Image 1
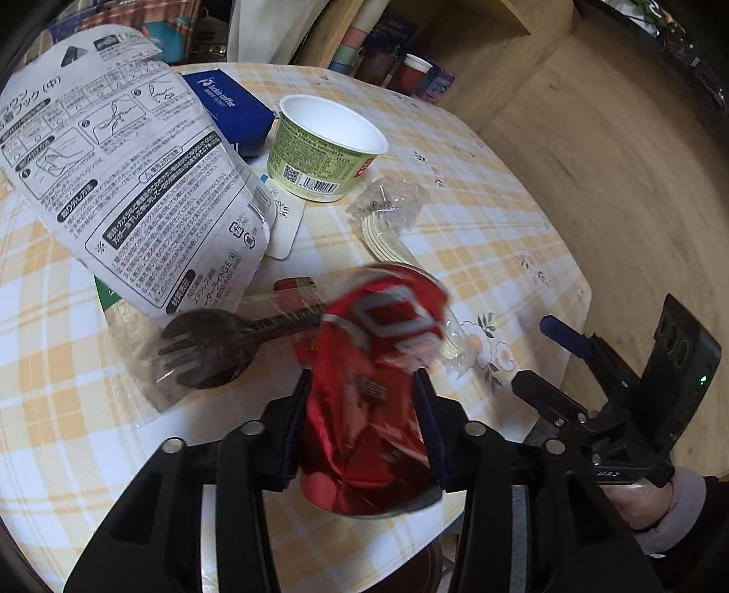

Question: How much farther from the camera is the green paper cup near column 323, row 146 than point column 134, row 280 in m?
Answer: 0.081 metres

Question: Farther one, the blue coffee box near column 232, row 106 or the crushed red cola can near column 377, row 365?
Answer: The blue coffee box

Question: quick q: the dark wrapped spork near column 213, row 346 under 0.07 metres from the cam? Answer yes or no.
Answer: No

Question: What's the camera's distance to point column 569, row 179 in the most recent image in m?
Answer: 0.510 metres

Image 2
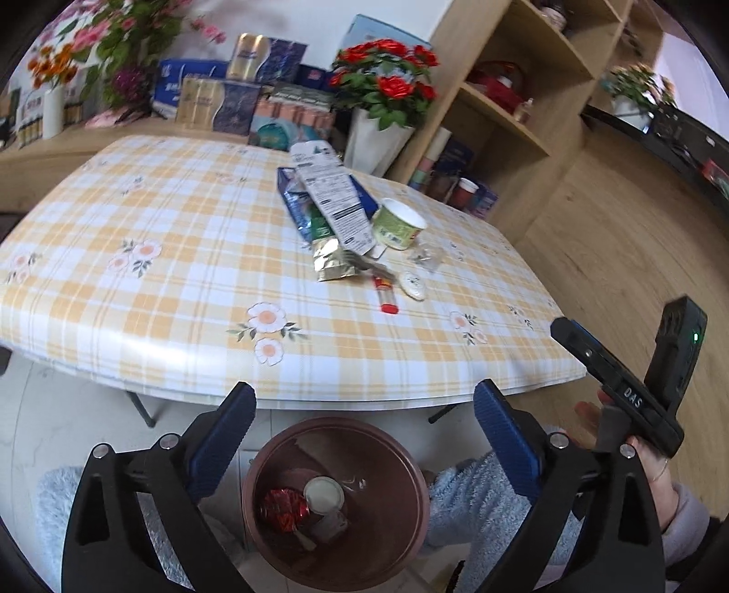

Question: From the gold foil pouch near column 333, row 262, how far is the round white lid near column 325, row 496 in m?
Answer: 0.463 metres

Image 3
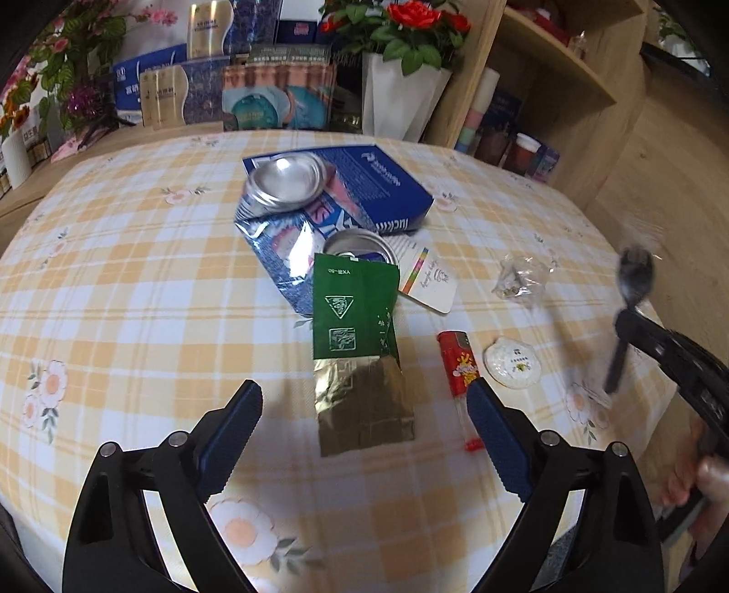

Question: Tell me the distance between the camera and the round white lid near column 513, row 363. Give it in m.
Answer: 0.177 metres

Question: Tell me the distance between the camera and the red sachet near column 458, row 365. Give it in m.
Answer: 0.171 metres

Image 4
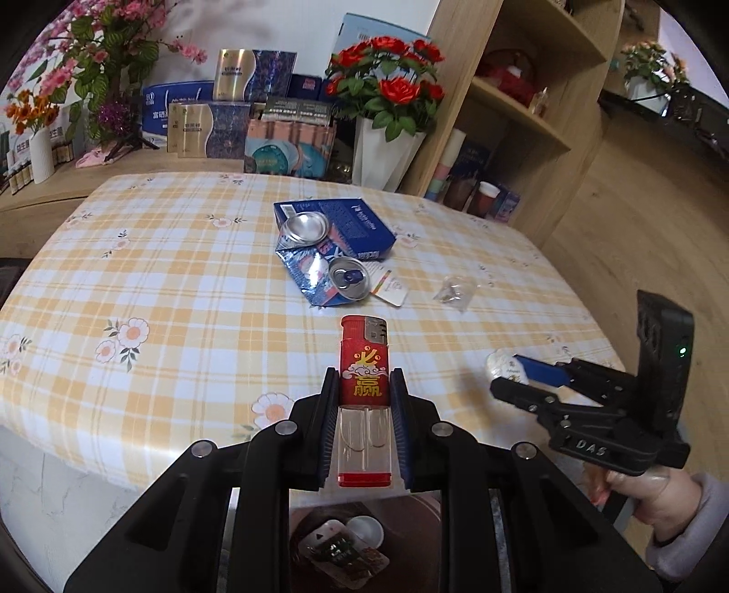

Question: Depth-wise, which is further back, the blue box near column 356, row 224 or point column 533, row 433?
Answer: The blue box near column 356, row 224

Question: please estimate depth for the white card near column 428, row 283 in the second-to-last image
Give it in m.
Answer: 0.208 metres

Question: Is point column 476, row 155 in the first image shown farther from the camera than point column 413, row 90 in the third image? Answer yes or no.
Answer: Yes

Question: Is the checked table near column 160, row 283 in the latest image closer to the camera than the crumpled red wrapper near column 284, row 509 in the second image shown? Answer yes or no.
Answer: Yes

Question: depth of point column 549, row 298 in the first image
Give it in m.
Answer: 0.300 metres

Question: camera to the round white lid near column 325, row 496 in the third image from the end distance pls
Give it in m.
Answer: 0.468 metres

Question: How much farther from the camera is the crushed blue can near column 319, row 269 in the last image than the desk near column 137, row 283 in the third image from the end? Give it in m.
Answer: 0.098 metres

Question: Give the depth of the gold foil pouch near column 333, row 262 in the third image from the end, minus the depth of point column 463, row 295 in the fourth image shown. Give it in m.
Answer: -0.078 metres

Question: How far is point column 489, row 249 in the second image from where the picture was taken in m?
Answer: 0.678 metres

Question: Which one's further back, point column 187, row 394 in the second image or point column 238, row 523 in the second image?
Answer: Point column 238, row 523 in the second image

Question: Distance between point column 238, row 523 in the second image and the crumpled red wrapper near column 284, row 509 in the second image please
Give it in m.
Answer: 0.151 metres

